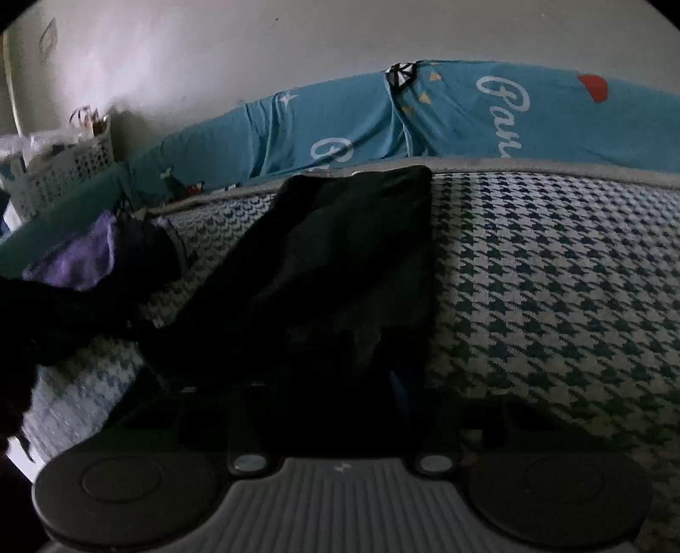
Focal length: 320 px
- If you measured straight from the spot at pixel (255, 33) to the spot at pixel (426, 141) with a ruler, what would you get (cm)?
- About 43.1 cm.
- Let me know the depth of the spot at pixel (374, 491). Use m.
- About 0.051 m.
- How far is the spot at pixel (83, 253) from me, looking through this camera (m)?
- About 0.328 m.
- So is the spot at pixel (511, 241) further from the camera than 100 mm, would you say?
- Yes.
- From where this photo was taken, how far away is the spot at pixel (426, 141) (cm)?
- About 43.1 cm.
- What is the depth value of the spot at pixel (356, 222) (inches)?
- About 11.3 in.
